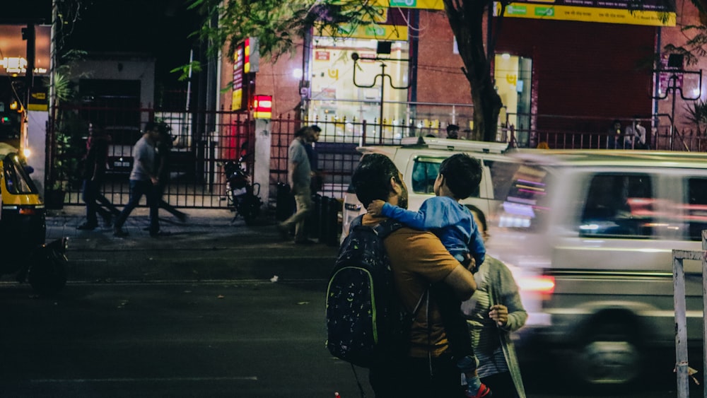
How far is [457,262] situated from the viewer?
4.16 metres

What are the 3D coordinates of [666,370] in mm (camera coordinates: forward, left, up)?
(7543, -2447, -1344)

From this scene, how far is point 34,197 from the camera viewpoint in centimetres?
1154

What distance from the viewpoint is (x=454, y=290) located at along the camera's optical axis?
4094mm

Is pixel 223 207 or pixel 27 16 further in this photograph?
pixel 27 16

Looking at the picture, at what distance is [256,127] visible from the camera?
19.1 m

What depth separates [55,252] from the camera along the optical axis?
37.3 feet

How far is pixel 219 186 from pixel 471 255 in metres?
16.9

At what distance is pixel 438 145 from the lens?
43.3ft

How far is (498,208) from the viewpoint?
8023 millimetres

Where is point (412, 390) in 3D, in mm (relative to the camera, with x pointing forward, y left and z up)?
(4168, -255, -828)

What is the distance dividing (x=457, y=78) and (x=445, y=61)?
1.60 feet

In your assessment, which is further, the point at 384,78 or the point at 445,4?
the point at 384,78

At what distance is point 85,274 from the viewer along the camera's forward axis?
13367 mm

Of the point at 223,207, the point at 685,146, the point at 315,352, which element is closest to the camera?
the point at 315,352

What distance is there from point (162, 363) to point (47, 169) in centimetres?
1152

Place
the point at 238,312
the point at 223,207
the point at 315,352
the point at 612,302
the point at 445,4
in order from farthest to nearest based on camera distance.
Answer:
1. the point at 223,207
2. the point at 445,4
3. the point at 238,312
4. the point at 315,352
5. the point at 612,302

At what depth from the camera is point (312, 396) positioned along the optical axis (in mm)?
7238

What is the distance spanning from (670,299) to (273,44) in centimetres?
982

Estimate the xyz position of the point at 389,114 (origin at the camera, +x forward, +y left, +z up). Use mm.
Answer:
(24047, -890, 2116)

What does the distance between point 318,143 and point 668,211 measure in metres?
15.8

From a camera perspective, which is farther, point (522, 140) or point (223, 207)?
point (522, 140)

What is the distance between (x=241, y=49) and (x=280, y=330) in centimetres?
1376
